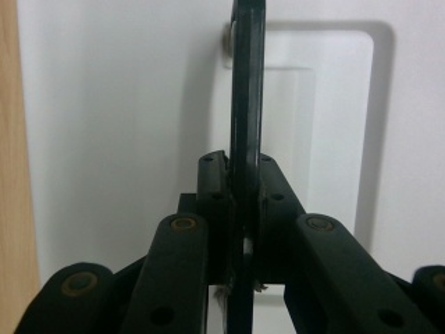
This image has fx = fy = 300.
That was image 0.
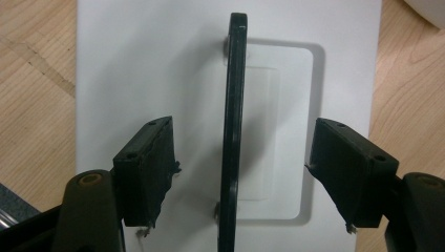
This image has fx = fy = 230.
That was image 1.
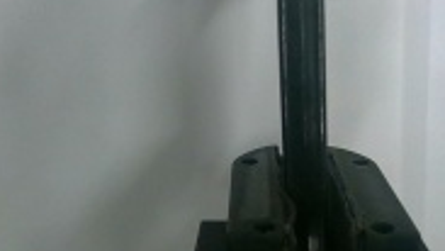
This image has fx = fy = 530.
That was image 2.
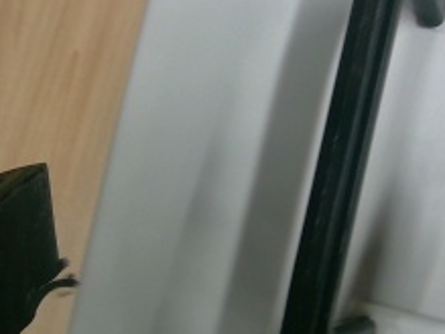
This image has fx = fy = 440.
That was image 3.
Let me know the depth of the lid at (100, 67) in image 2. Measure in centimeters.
15.0

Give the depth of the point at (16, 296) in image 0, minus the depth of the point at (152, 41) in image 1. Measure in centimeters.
20.0

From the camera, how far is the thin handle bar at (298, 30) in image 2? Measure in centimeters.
8.4

